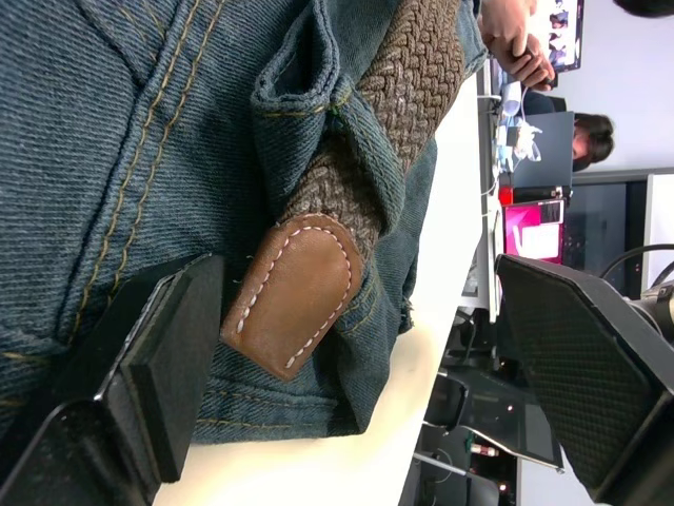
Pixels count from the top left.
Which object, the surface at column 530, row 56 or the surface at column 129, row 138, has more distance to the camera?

surface at column 530, row 56

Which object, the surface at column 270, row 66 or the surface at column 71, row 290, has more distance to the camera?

surface at column 270, row 66

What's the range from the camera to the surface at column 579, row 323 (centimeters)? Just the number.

7.0

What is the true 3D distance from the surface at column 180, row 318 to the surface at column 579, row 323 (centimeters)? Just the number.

6.9

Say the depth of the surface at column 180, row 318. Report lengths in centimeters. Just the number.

7.3

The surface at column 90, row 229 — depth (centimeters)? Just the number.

7.1

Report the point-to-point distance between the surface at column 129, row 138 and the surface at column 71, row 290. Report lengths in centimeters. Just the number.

2.9

